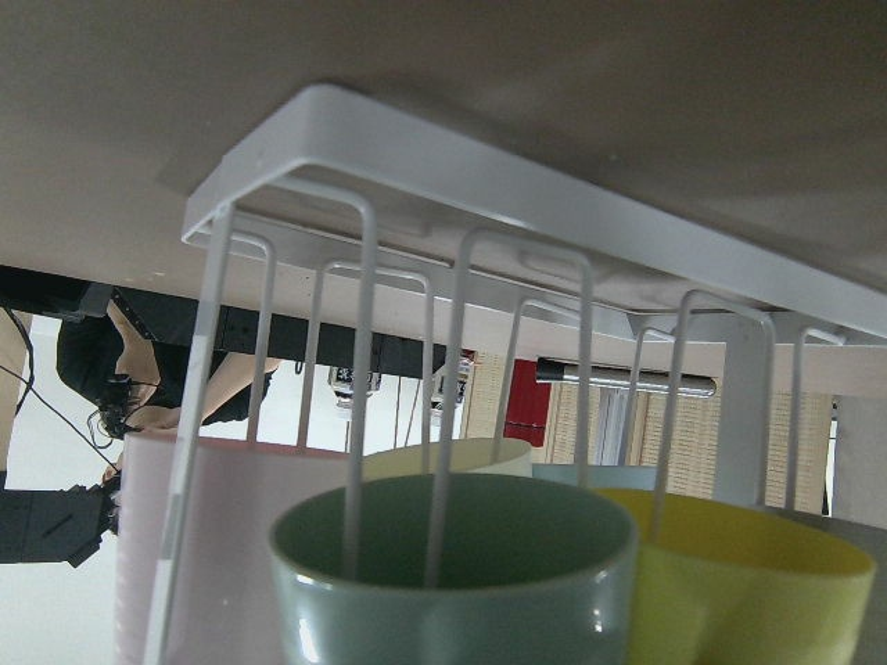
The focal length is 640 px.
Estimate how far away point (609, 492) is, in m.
0.20
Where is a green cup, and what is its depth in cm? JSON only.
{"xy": [537, 568], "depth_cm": 15.4}
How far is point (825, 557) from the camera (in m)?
0.16
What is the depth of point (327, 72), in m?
0.11
